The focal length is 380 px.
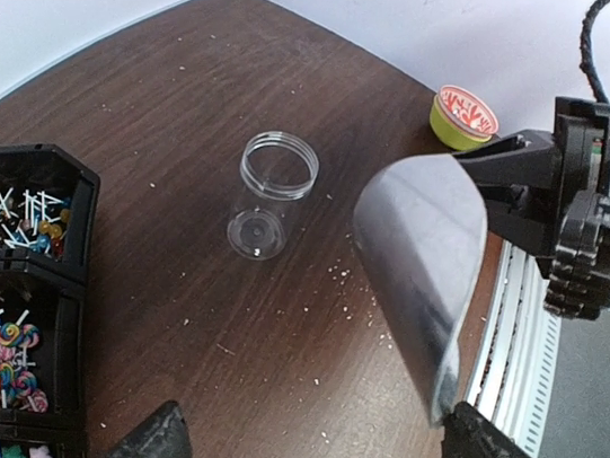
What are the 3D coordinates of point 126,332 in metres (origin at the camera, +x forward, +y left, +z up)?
(0.307, 0.160, -0.092)

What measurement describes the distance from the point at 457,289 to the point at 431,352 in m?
0.017

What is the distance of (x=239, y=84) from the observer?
1.726 ft

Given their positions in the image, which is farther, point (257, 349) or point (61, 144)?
point (61, 144)

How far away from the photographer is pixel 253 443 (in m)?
0.287

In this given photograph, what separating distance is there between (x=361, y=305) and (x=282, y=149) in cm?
18.1

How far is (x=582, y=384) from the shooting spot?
0.408 m

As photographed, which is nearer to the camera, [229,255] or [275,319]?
[275,319]

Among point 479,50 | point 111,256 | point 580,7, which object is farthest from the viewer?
point 479,50

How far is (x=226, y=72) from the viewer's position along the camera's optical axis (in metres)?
0.533

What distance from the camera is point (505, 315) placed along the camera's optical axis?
434 millimetres

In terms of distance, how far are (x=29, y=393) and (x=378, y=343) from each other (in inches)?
12.98

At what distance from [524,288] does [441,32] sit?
51.2cm

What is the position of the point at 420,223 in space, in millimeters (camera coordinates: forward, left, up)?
(102, -32, 1)

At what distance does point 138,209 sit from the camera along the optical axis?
0.375m

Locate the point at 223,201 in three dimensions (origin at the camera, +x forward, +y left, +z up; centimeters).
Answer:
(41.0, 8.9, 3.0)

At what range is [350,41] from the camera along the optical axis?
27.41 inches

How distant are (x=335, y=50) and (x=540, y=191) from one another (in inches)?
23.19

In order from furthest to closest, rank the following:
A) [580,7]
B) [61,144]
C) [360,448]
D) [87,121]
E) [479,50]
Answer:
[479,50], [580,7], [87,121], [61,144], [360,448]

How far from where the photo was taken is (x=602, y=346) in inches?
17.93

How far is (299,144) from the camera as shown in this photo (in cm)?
31.8

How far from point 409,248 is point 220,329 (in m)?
0.273

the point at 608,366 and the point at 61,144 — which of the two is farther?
the point at 608,366
